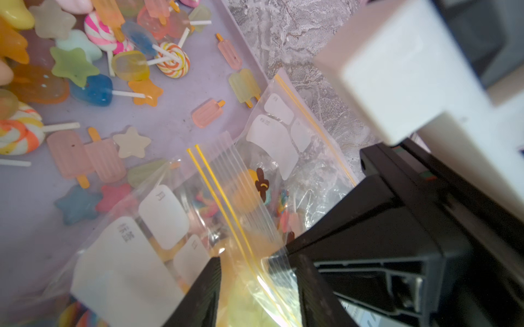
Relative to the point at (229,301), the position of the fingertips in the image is higher.
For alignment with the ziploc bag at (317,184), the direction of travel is right.
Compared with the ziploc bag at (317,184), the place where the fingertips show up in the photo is lower.
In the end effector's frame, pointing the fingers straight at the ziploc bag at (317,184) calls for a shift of 2.5 inches right and 1.0 inches down.
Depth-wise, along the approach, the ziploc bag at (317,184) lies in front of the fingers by 4.2 inches.
